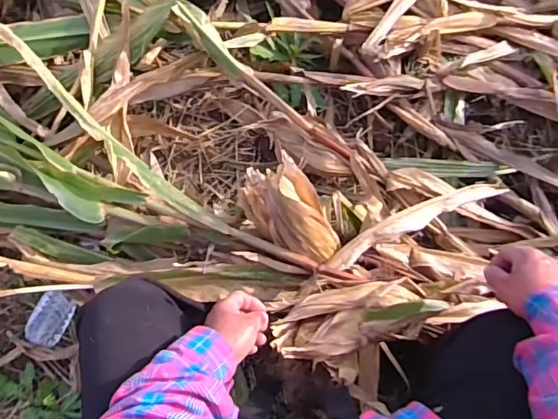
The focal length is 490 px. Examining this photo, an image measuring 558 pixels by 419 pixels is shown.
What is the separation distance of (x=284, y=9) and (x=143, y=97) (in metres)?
0.363

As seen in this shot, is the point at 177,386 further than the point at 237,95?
No

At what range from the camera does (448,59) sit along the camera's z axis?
105.1 centimetres

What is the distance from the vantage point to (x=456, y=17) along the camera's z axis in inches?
40.86

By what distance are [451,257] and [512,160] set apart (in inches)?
11.01

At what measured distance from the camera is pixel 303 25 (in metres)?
1.005

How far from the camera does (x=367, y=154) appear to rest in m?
0.932

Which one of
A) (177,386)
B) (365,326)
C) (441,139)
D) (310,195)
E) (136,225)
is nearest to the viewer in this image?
(177,386)

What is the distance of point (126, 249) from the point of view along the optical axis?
34.79 inches

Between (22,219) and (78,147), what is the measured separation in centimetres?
16.0

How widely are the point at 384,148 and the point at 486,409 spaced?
63.0cm

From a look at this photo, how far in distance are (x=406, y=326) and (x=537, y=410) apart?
23.9cm

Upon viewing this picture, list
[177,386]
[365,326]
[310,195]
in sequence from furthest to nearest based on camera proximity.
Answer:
[310,195]
[365,326]
[177,386]

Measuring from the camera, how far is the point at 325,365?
0.618 metres

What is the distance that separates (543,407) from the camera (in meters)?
0.436

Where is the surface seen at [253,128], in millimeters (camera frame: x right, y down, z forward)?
(-53, -163, 1009)

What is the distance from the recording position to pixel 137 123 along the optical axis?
0.943 metres

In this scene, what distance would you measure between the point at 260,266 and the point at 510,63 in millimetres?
742

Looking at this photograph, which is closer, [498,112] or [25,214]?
[25,214]

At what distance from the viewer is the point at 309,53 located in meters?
1.128

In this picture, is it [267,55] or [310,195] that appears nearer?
[310,195]

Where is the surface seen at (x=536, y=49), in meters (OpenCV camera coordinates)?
(0.539, -0.334, 1.043)

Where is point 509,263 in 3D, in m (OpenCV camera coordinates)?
(0.262, 0.062, 0.558)
